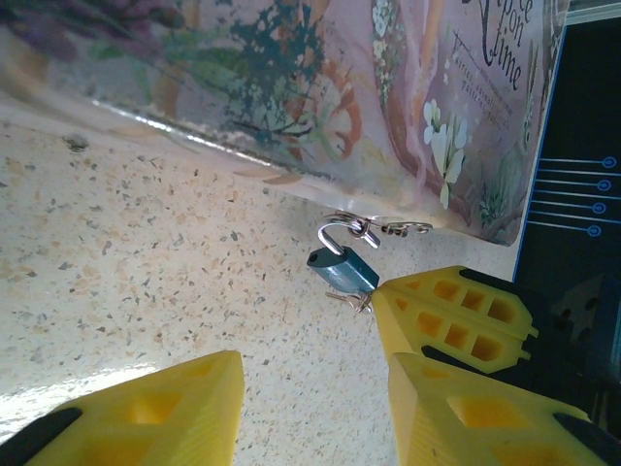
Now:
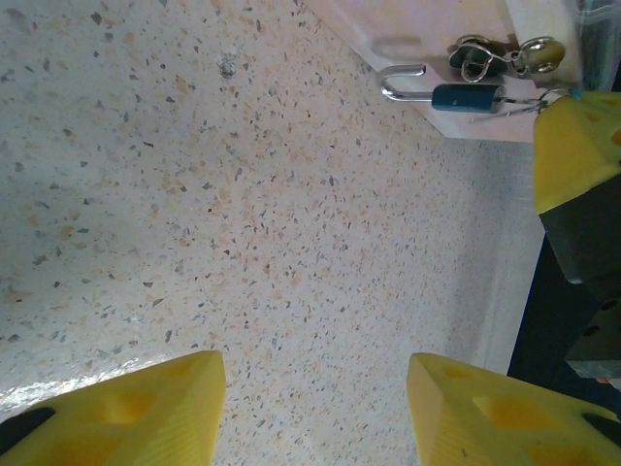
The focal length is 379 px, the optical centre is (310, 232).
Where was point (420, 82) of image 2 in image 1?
moved
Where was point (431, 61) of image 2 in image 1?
moved
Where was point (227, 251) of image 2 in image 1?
[102, 328]
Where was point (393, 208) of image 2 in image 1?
hidden
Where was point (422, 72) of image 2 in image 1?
moved
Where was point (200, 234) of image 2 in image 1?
[62, 316]
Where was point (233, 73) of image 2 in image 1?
[87, 145]
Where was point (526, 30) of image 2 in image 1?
moved
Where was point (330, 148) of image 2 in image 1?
[228, 202]
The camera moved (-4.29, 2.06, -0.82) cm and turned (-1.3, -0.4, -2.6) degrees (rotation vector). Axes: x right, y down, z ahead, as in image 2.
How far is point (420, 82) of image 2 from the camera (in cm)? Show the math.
Same point in image 1: it moved, so can't triangulate
Estimated depth ≈ 18.0 cm
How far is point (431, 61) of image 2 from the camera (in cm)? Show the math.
Same point in image 1: it moved, so can't triangulate
Estimated depth ≈ 15.8 cm
